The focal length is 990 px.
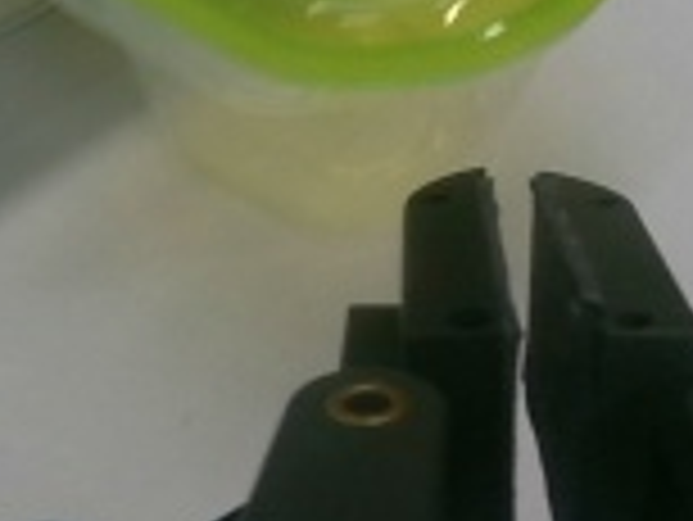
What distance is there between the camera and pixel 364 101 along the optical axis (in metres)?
0.162

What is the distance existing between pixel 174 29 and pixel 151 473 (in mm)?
76

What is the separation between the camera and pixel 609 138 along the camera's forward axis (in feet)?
0.755

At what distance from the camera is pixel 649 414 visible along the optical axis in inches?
3.22

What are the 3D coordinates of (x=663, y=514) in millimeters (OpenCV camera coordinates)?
(27, 22, 81)

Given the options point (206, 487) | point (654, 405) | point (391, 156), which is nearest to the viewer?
point (654, 405)

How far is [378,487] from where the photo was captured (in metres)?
0.068

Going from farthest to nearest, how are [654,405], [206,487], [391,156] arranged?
[391,156], [206,487], [654,405]

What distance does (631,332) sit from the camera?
82 millimetres

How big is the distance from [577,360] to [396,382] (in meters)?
0.018

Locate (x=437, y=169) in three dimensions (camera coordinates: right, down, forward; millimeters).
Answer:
(21, -20, 222)

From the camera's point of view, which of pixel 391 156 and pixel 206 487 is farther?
pixel 391 156

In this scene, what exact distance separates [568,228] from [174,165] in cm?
13.1

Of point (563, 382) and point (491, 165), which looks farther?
point (491, 165)

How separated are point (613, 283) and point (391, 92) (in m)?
0.078

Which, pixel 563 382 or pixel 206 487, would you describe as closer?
pixel 563 382

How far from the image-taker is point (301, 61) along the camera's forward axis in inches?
6.32

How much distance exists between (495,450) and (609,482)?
1.0 cm

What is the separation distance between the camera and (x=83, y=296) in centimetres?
19.6

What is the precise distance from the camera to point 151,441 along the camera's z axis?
7.05 inches

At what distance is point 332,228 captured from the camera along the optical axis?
0.209 meters

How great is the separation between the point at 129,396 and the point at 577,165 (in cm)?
11.2

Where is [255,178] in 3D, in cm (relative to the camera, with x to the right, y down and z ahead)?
(-1.9, -1.7, 21.4)
